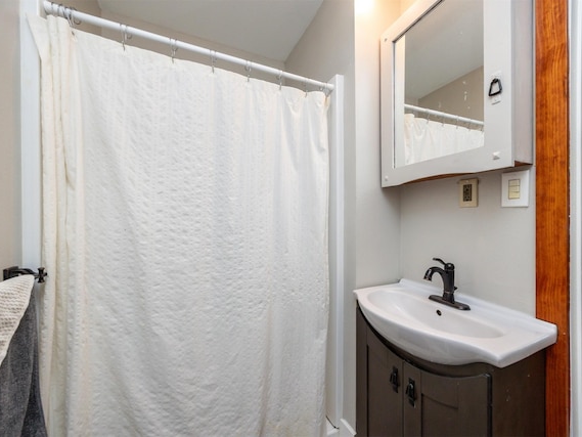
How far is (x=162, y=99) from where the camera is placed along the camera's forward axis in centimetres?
102

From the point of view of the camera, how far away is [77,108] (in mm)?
921

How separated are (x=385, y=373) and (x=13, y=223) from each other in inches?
55.8

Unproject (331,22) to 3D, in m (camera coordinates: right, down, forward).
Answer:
(0.23, -1.09, 1.39)

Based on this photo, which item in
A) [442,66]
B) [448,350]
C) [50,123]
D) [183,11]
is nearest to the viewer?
[448,350]

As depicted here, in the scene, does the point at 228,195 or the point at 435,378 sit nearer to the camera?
the point at 435,378

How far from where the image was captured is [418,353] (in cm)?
82

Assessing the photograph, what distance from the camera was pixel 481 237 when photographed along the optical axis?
3.17 ft

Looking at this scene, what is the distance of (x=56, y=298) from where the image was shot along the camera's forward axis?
0.91 metres

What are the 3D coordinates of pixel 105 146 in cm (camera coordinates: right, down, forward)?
(-69, -27, 96)

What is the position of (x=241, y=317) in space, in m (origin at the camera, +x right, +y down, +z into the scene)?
(-0.22, 0.45, 1.14)

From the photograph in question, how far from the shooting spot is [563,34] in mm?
735

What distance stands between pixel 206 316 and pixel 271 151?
0.80m

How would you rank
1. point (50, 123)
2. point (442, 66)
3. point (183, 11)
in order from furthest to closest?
point (183, 11), point (442, 66), point (50, 123)

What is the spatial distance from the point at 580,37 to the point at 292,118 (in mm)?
1005

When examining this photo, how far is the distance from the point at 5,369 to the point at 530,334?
143 centimetres

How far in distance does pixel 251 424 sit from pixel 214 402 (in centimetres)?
21

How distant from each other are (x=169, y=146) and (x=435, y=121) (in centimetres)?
116

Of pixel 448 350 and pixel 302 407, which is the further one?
pixel 302 407

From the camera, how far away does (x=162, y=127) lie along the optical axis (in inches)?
40.3

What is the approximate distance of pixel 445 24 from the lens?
1028 mm

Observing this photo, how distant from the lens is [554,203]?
0.74m

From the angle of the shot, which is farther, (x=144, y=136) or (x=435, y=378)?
(x=144, y=136)
